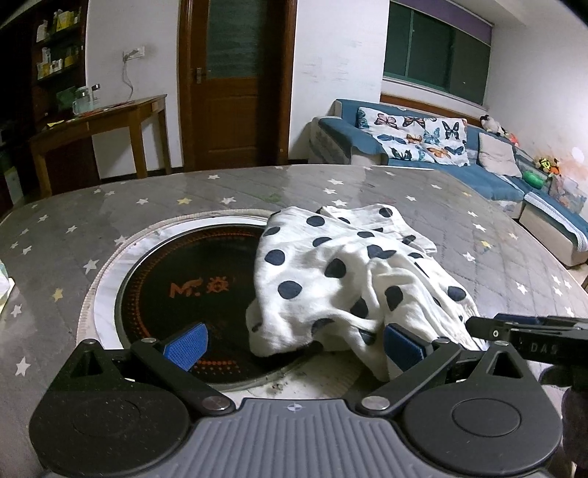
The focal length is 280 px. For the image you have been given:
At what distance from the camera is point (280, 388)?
0.186 metres

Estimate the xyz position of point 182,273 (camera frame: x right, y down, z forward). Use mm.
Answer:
(-125, 16, 282)

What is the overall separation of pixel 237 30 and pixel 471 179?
7.240 feet

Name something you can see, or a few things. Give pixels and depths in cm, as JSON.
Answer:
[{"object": "wooden side table", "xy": [103, 125], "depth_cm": 102.4}, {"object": "grey star-patterned table", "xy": [92, 217], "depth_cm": 36.5}, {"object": "round black hotplate", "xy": [191, 291], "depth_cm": 26.3}, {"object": "brown door", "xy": [235, 81], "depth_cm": 185.8}]

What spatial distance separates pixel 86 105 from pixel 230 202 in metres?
1.784

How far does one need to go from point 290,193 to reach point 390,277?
285mm

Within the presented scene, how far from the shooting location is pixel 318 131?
1.815m

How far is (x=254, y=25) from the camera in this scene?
5.216 ft

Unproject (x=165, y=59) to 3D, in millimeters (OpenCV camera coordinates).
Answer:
(-961, -1464, 1434)

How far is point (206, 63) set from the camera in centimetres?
171.4

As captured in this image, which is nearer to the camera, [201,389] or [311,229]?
[201,389]

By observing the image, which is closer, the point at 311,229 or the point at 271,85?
the point at 311,229

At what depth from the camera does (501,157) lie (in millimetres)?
2086

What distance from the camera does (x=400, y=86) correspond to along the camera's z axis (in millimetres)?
2254

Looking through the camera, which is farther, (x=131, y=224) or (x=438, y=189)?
(x=438, y=189)

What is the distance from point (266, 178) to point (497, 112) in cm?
365.9

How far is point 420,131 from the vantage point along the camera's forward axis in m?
1.922

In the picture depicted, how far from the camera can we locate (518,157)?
2.110 metres
